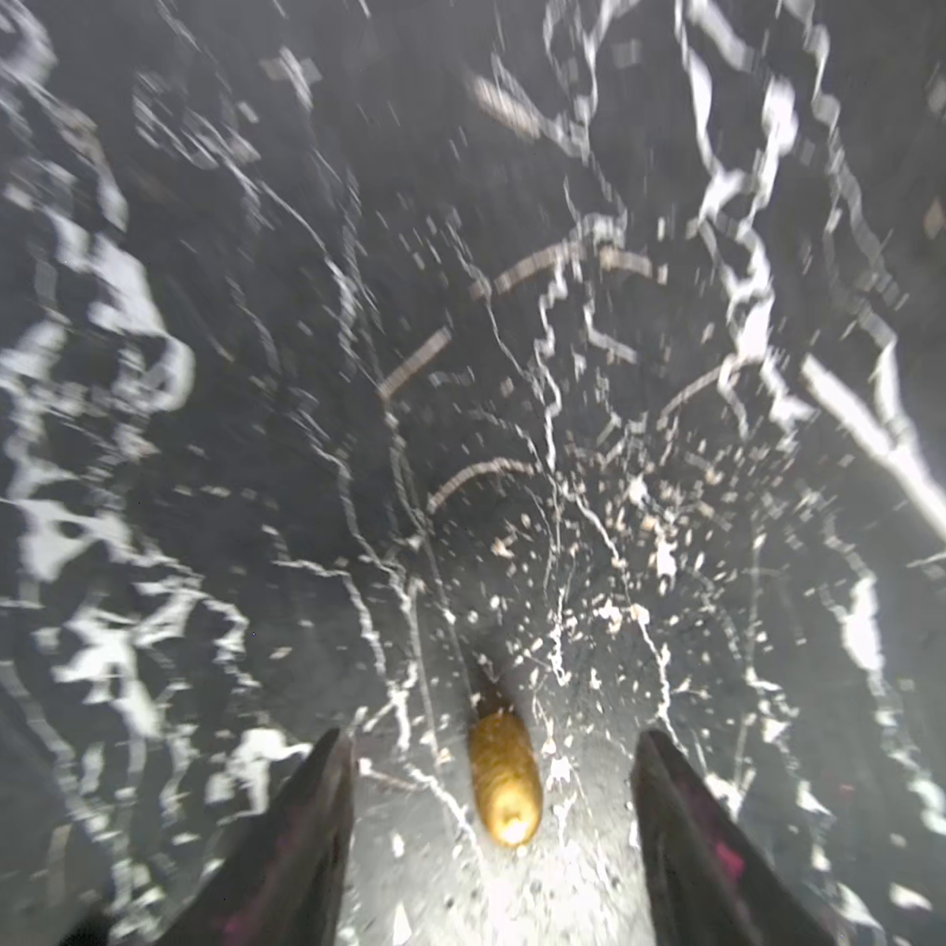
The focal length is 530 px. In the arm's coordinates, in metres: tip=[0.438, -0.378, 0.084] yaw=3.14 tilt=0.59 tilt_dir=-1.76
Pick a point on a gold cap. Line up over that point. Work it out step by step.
Gold cap: at (504, 791)
Going straight down, the gripper lands at: (476, 665)
Offset right in the image ≈ 0.004 m
Offset up in the image ≈ -0.019 m
Image right, in the arm's axes = (cos(yaw), sin(yaw)) = (cos(3.14), sin(3.14)) = (-1.000, 0.002)
Image up, in the arm's axes = (-sin(yaw), cos(yaw)) = (-0.002, -1.000)
Move = offset right × image right + offset up × image up = 0.004 × (-1.000, 0.002) + (-0.019) × (-0.002, -1.000) = (-0.004, 0.019) m
Target = tip + move = (0.438, -0.378) + (-0.004, 0.019) = (0.434, -0.359) m
Distance to move = √((-0.004)² + 0.019²) = 0.019 m
Lined up already (within 0.02 m)? 0.019 < 0.02, so yes
